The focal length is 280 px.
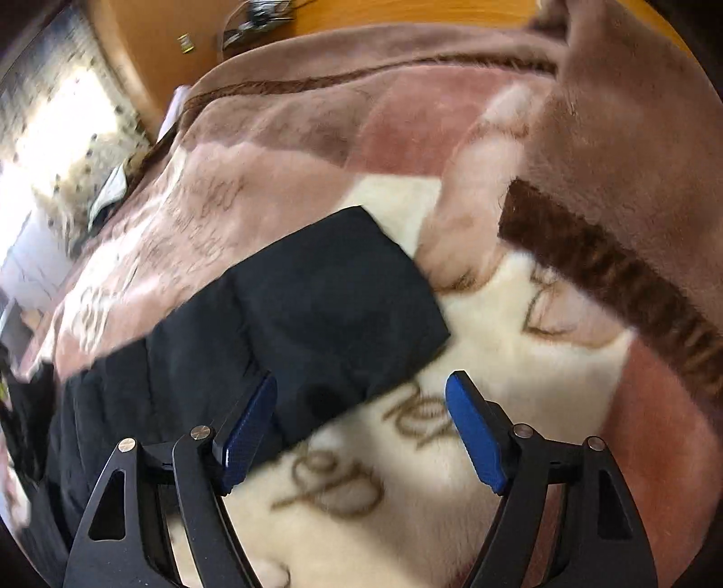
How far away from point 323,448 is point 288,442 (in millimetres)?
21

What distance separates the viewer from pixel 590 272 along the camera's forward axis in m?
0.119

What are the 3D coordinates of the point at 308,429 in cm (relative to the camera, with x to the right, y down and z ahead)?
(-2.9, 7.3, 15.0)

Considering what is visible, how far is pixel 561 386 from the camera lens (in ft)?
0.388

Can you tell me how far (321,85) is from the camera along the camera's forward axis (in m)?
0.307

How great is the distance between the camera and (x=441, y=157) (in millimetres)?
183

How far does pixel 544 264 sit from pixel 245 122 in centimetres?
43.1

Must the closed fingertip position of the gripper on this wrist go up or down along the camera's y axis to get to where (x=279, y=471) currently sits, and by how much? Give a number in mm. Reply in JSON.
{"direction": "down", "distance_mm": 68}

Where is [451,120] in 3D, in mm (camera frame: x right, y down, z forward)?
(75, -149, 180)

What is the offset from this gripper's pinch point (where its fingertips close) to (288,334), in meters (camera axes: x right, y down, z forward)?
(-0.045, -0.019, 0.039)

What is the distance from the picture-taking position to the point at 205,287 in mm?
193

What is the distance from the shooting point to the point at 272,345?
167 millimetres

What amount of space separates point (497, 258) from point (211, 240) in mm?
280

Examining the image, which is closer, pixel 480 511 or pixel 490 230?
pixel 480 511

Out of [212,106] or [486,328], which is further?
[212,106]

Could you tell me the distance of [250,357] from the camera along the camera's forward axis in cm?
16.6

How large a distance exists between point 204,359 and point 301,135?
0.252 m

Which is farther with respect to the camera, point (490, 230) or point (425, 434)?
point (490, 230)

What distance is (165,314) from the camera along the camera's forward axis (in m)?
0.240

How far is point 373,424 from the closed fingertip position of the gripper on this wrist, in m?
0.037

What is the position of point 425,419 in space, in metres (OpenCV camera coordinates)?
(0.036, 0.063, 0.140)

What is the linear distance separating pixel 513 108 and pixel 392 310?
0.173m

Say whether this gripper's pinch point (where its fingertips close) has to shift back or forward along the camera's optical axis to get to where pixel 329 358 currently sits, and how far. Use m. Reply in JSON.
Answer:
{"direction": "forward", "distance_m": 0.033}

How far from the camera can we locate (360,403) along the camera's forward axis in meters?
0.153

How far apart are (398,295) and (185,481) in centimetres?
14.5

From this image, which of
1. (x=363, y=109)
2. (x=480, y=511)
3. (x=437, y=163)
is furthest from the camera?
(x=363, y=109)

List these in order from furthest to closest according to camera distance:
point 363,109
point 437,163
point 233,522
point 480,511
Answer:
point 363,109 > point 437,163 > point 233,522 > point 480,511
